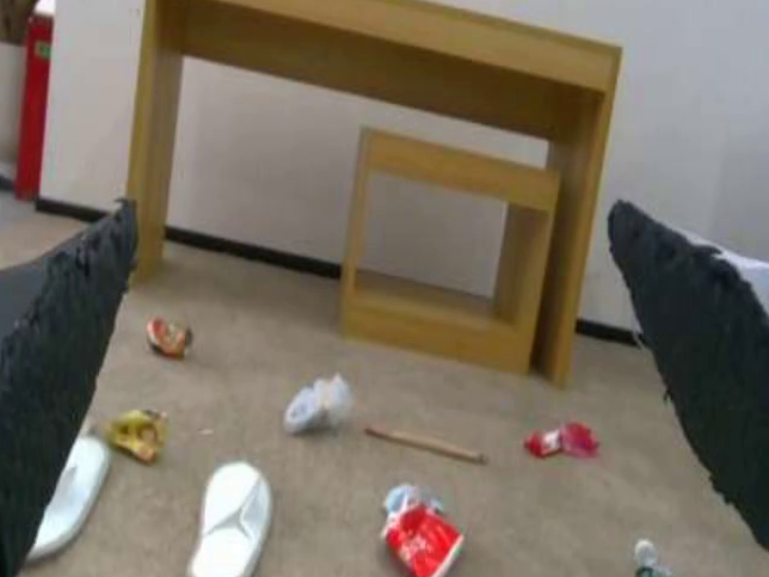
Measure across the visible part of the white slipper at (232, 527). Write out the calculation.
Actual size ≈ 9.2 cm
Edge pixels: (201, 521), (265, 535)
Size in pixels = √((265 − 201)² + (535 − 521)²) = 66 px
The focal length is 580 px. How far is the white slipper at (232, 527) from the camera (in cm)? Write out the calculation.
Distance = focal length × actual size / size in pixels = 580 × 9.2 / 66 = 80.8 cm
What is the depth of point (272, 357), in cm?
143.2
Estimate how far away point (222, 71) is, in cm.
220.0
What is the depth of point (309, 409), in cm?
111.6
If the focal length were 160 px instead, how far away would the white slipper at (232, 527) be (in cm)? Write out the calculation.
Distance = focal length × actual size / size in pixels = 160 × 9.2 / 66 = 22.3 cm
